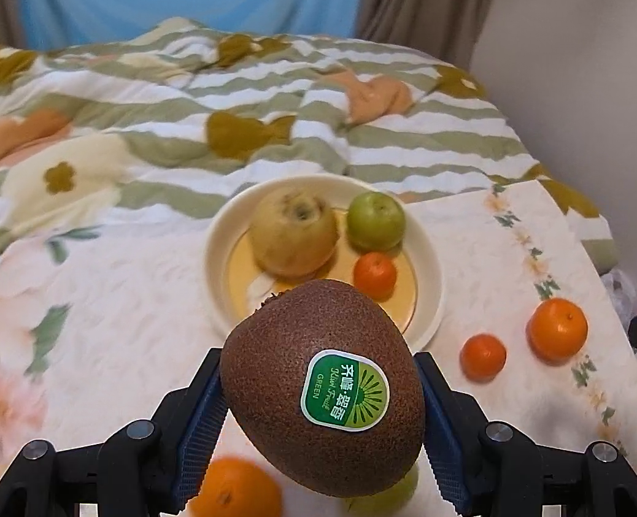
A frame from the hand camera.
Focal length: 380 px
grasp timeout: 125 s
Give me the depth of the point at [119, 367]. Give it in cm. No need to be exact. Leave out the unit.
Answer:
25
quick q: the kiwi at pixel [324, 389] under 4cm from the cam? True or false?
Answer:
False.
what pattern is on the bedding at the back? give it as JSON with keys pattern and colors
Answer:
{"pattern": "stripes with flowers", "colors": ["green", "white", "mustard", "orange"]}
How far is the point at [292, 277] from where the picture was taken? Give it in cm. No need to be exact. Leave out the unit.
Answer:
31
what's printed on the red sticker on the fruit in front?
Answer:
Sticker's green, not red; it says "Kiwi Fruit" and "GREEN" plus Chinese characters.
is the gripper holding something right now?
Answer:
Yes, it has a brown kiwi between its jaws.
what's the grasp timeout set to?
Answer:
The grasp timeout is set to 125 s.
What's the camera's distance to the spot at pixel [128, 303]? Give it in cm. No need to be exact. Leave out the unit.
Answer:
29
